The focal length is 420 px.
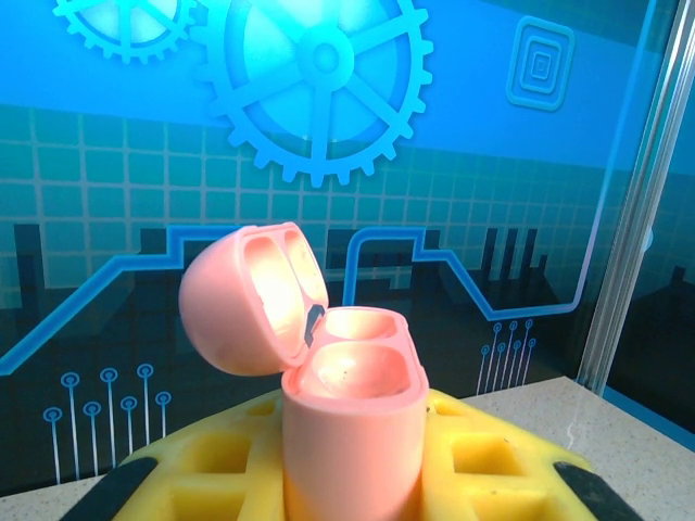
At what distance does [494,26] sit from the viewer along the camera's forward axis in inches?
21.95

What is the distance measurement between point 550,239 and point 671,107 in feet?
0.956

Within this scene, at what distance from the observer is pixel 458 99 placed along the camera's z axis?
1.856 ft

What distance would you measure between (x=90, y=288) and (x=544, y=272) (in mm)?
671

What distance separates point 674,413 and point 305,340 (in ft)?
2.949

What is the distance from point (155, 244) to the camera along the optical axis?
455 mm

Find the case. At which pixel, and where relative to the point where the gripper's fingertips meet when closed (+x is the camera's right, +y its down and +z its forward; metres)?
(353, 434), offset (-0.001, -0.012, -0.040)

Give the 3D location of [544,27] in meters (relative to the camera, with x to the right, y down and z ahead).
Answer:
(0.278, -0.327, 0.589)

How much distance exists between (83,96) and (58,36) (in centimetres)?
5.1

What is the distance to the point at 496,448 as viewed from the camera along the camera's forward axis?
0.065 metres

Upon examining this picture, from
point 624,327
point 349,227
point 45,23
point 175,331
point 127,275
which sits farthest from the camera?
point 624,327

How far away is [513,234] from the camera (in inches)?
26.42

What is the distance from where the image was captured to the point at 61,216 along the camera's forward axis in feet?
1.350

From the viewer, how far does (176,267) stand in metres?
0.470

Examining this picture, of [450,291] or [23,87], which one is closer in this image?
[23,87]

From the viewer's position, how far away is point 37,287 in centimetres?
41.8

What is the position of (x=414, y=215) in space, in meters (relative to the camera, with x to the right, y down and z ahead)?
(0.092, -0.061, 0.585)

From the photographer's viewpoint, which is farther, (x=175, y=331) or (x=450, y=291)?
(x=450, y=291)
